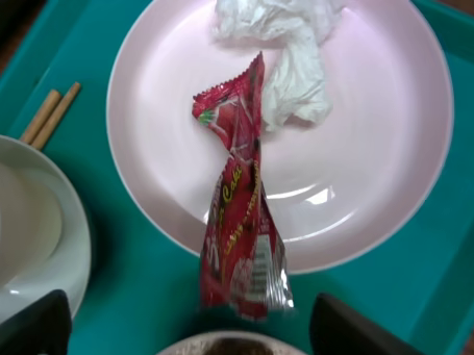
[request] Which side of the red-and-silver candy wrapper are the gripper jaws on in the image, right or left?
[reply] left
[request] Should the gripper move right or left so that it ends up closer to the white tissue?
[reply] right
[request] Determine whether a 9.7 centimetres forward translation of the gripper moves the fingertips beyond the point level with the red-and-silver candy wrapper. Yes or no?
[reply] yes
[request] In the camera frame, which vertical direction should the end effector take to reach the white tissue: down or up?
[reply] up
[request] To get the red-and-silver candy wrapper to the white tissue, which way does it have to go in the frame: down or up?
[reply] up
